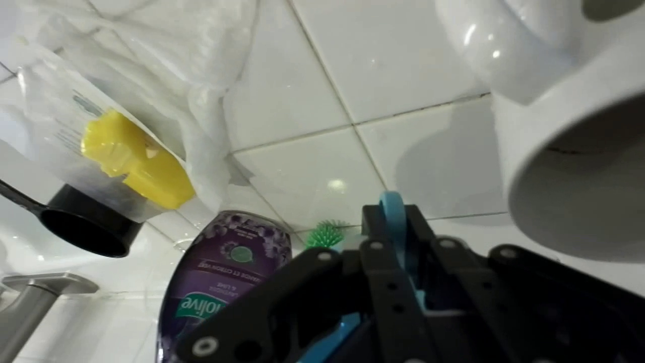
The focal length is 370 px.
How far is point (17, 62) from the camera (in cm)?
25.8
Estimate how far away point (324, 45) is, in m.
0.200
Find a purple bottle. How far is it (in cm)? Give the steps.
Pixel: (222, 278)
Endpoints: (159, 324), (271, 222)
Size in the image = √((271 - 159)² + (324 - 222)²) = 151 px
Physical size ≈ 12.3 cm
Distance = focal length · physical size / size in the image = 370 · 12.3 / 151 = 30.1 cm
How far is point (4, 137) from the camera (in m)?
0.274
